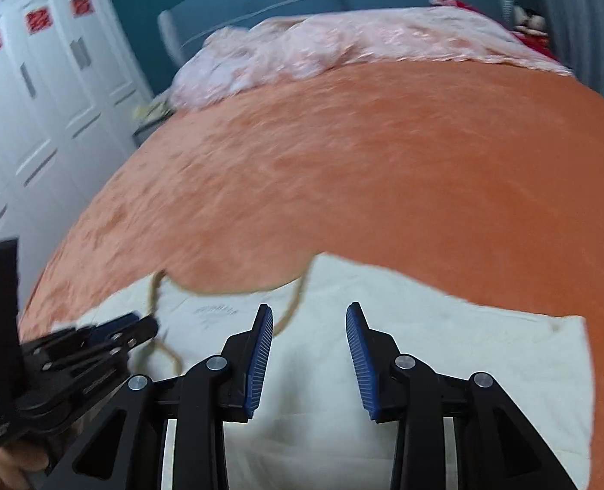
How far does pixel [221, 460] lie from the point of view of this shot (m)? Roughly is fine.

roughly 0.04 metres

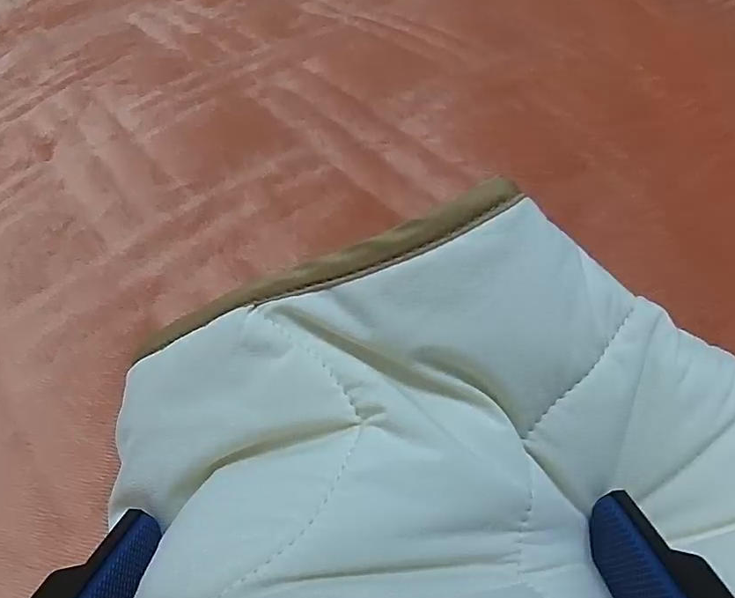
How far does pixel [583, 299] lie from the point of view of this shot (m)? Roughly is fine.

roughly 0.11 metres

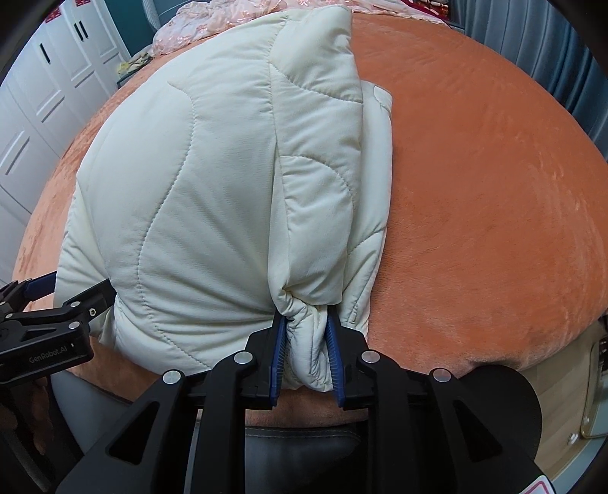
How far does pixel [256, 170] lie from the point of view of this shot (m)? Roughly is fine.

roughly 0.09 metres

